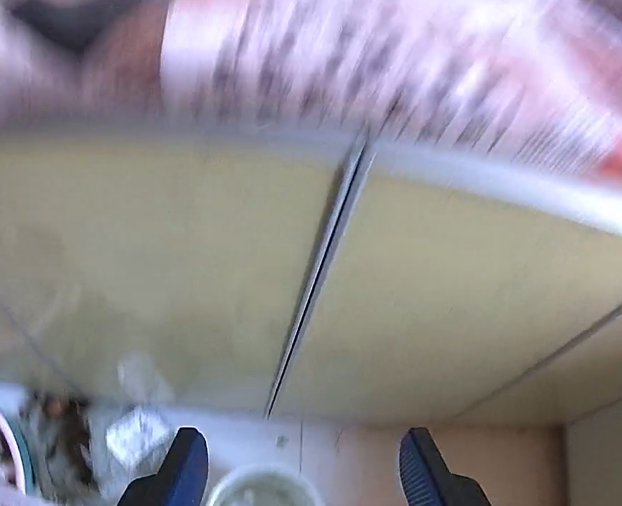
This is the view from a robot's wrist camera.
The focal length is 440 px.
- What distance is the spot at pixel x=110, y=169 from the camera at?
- 10.3in
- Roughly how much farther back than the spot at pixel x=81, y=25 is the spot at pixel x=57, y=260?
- 7.1in
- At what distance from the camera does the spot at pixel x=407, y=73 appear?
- 7.2in
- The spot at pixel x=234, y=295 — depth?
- 15.6in
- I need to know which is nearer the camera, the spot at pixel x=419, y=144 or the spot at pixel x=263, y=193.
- the spot at pixel x=419, y=144
